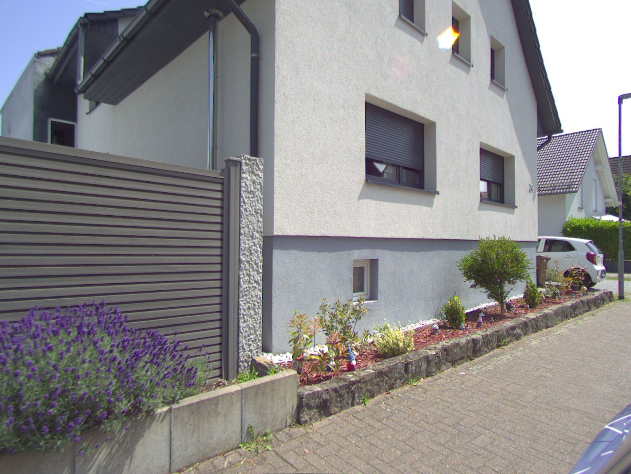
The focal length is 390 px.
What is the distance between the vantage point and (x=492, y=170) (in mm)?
9307

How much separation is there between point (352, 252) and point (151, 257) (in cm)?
306

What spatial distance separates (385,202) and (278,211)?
81.4 inches

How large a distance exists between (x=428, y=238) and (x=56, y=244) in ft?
18.5

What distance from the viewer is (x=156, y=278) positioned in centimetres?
294

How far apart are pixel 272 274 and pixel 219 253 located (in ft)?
4.06

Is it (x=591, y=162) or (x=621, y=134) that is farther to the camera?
(x=591, y=162)

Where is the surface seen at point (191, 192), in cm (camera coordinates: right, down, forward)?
(-100, -35, 314)

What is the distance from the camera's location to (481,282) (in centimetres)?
719

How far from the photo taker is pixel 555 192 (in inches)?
882

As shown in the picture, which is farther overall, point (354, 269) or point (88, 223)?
point (354, 269)

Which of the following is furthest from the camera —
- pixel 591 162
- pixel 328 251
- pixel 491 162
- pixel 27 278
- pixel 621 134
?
pixel 591 162

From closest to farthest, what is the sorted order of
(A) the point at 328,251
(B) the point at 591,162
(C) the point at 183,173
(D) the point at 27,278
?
(D) the point at 27,278
(C) the point at 183,173
(A) the point at 328,251
(B) the point at 591,162

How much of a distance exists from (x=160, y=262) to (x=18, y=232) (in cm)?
91

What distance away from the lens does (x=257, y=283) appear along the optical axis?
4.61 meters

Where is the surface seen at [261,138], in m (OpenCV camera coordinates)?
(-0.65, -1.14, 4.69)

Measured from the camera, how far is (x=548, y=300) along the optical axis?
27.0 ft

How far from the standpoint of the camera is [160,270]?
298 centimetres

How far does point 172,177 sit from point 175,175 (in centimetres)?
3

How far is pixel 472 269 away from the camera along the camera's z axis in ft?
23.1

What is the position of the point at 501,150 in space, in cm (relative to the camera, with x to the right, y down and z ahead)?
(435, -194, 929)

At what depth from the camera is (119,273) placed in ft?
9.19

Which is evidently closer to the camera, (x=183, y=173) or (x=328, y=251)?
(x=183, y=173)
